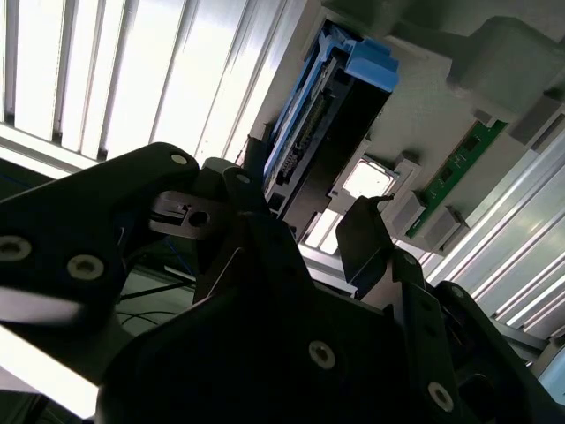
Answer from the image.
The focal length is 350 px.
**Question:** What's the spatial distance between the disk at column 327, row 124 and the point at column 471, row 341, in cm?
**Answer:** roughly 8.4 centimetres

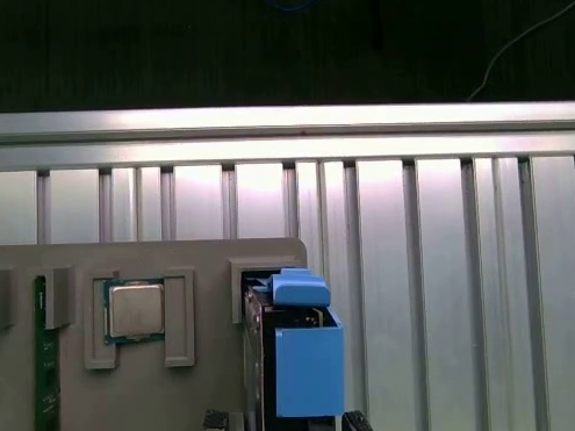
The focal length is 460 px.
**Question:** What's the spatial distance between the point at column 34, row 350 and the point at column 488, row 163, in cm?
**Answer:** roughly 31.3 centimetres

